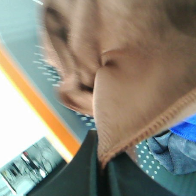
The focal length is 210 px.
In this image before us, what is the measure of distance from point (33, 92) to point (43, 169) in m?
2.323

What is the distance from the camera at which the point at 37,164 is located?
2402 mm

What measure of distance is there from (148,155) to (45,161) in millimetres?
2302

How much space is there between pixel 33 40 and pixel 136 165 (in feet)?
0.938

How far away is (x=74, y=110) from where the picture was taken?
30.1 centimetres

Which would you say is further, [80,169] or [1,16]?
[1,16]

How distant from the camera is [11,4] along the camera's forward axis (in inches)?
10.43

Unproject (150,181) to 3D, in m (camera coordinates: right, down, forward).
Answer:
(0.017, 0.027, 0.071)

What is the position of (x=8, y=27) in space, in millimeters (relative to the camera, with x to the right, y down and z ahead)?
(-122, -96, 286)

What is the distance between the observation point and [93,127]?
0.308 m

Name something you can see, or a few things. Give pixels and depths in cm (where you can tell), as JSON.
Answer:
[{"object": "towel", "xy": [142, 74]}, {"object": "grey cloth", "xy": [189, 151], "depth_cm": 30.5}]

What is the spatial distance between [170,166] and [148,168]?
3.4 centimetres

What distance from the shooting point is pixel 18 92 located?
0.274 m

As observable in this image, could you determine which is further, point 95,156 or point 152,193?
point 95,156

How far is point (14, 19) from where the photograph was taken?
28.7 centimetres

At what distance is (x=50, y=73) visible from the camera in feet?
1.019

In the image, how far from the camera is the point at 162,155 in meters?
0.324

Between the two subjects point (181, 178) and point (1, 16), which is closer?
point (1, 16)
